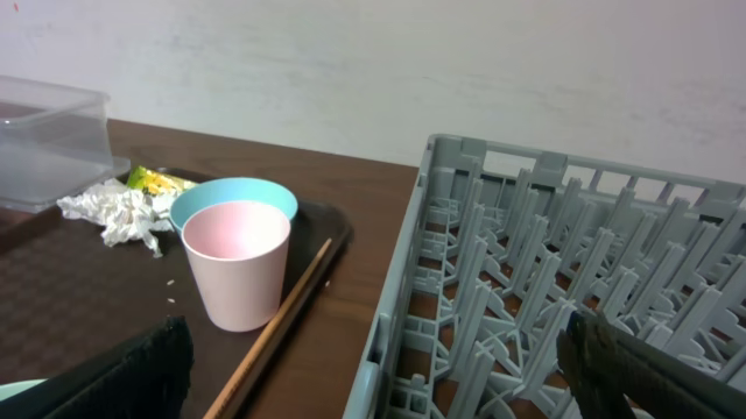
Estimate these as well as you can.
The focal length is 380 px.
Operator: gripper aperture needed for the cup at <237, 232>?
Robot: I'd put it at 2.5in.
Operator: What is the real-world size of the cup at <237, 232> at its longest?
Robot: It's about 3.9in long.
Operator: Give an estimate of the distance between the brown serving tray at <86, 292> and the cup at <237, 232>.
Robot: My estimate is 5.5in.
